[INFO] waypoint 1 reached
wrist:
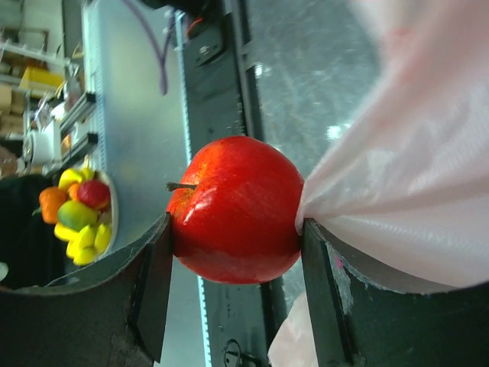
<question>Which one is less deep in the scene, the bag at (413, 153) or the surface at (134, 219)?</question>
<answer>The bag at (413, 153).</answer>
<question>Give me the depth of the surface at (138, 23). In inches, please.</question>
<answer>About 23.9 inches.</answer>
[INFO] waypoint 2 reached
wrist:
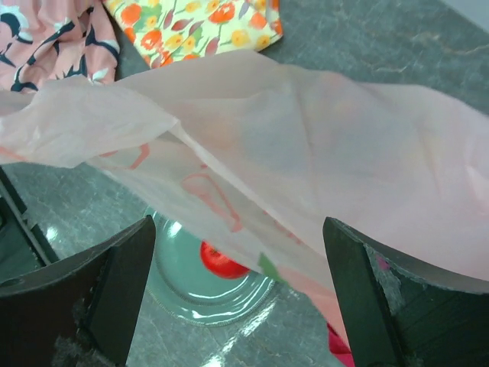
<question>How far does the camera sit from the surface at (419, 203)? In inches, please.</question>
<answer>About 14.6 inches.</answer>
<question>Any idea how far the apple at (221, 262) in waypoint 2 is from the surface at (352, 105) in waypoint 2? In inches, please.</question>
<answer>About 10.8 inches.</answer>
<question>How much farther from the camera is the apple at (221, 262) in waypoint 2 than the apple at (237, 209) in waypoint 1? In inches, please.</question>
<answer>9.4 inches.</answer>
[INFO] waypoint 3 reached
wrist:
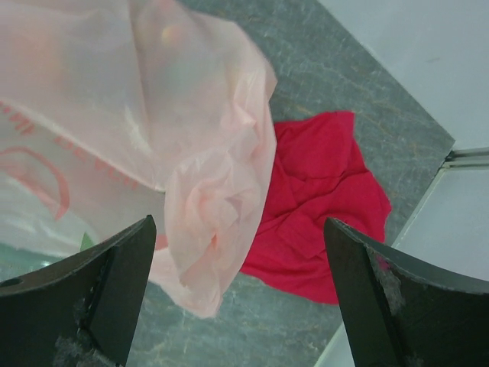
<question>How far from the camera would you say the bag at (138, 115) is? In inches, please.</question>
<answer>About 11.7 inches.</answer>
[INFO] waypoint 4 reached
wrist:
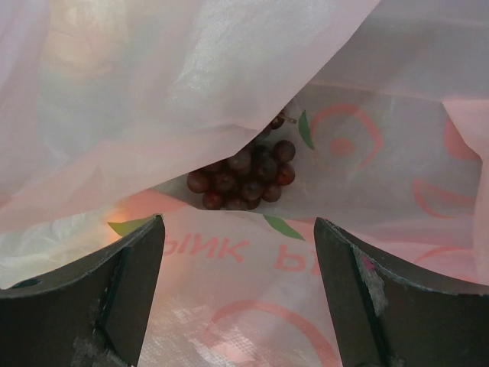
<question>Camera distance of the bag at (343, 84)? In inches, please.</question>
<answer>About 10.5 inches.</answer>
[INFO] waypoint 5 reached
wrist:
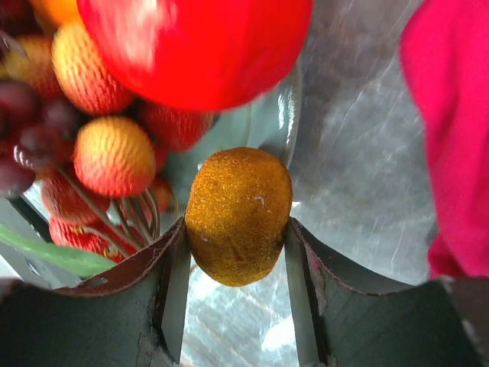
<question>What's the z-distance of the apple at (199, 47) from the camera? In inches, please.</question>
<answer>About 3.3 inches.</answer>
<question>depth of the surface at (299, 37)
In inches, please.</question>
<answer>About 3.8 inches.</answer>
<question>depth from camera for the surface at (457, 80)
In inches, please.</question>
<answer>About 4.4 inches.</answer>
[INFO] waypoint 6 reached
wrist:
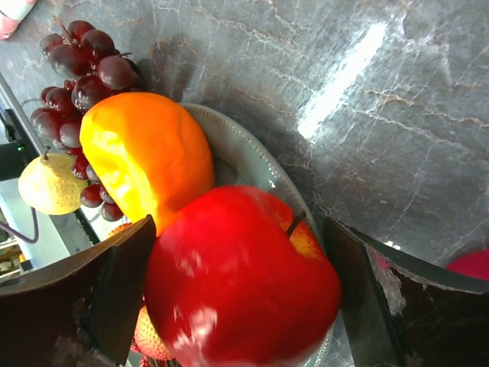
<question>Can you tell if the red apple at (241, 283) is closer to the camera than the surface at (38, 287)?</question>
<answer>No.</answer>
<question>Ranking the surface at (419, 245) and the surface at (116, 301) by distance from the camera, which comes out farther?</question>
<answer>The surface at (419, 245).</answer>
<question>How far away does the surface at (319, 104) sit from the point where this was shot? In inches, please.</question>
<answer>About 5.9 inches.</answer>
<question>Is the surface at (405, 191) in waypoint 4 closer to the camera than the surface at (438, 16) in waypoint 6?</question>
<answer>No.</answer>
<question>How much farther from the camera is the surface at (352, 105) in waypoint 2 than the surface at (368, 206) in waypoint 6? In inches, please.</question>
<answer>10.4 inches.</answer>
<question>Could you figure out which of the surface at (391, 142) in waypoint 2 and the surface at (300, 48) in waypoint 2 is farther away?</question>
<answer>The surface at (300, 48) in waypoint 2.</answer>
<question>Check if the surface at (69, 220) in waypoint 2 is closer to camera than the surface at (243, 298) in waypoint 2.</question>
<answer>No.</answer>
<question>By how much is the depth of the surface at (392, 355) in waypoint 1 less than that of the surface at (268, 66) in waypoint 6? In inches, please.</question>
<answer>3.9 inches.</answer>
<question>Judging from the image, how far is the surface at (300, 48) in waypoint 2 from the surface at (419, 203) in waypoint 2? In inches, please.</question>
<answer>About 11.1 inches.</answer>
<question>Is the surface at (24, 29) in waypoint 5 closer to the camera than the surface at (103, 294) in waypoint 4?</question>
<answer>No.</answer>
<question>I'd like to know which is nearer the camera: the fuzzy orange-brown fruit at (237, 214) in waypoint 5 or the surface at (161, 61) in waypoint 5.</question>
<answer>The surface at (161, 61) in waypoint 5.</answer>
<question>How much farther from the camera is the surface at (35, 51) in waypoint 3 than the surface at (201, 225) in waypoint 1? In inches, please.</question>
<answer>5.4 inches.</answer>
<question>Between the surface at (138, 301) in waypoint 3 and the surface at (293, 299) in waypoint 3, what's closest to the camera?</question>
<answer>The surface at (138, 301) in waypoint 3.</answer>
